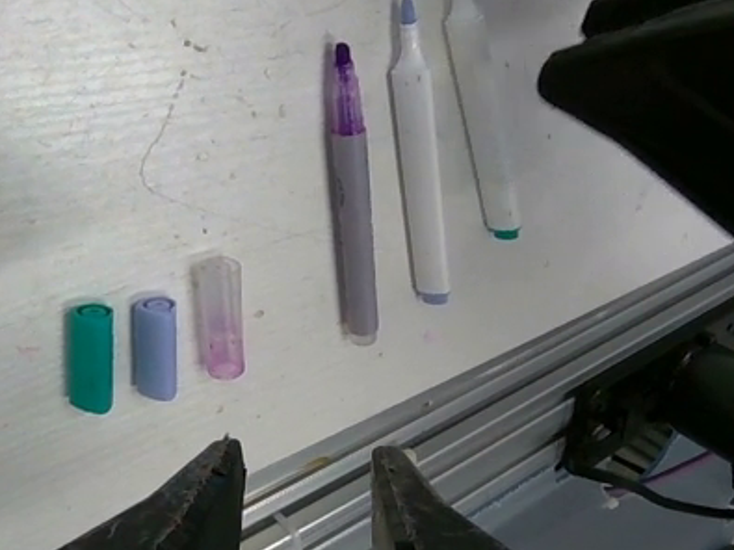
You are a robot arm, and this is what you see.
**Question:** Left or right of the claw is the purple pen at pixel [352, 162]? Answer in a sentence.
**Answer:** Horizontally, the purple pen at pixel [352, 162] is offset from the gripper to the right.

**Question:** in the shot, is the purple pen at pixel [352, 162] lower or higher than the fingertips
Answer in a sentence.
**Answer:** In the shot, the purple pen at pixel [352, 162] appears higher than the fingertips.

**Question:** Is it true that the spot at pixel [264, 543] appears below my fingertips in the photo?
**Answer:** Yes.

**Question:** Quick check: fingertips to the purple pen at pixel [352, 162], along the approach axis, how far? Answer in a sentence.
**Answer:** To be level with the purple pen at pixel [352, 162], the gripper must still advance 11.3 cm.

